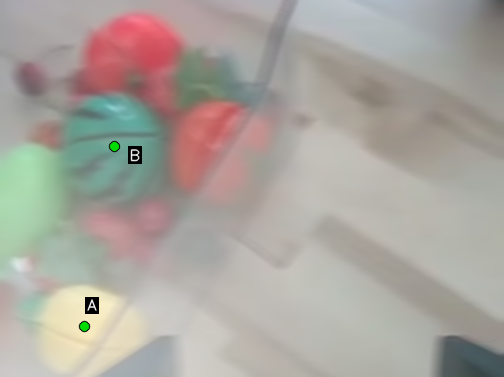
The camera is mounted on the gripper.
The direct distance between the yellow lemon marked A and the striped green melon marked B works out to ninety-five millimetres.
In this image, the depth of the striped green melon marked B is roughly two hundred eighty-four millimetres.
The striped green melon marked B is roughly fifty-eight millimetres across.
